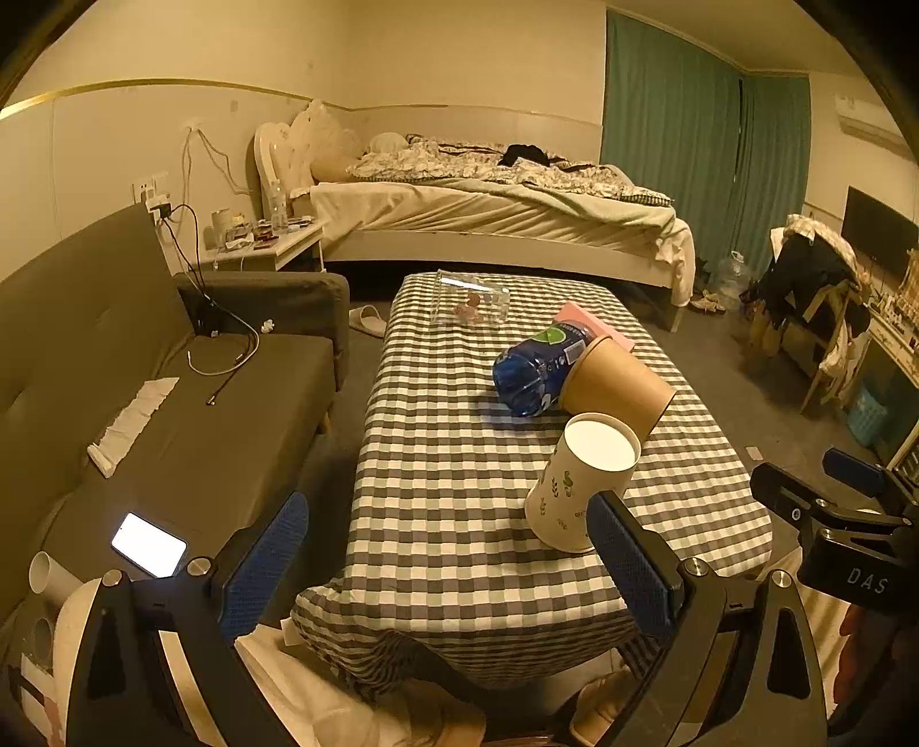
Suppose you stand behind the camera facing the same way. Which shoulder, left or right, is the brown paper cup at (x=607, y=380) closer to?
right
Does the brown paper cup at (x=607, y=380) fall inside the right half of the frame?
yes
If a robot cleared objects in order of distance from the camera, farthest first, would the white paper cup at (x=598, y=450) be cleared before the blue bottle at (x=531, y=372)?
no
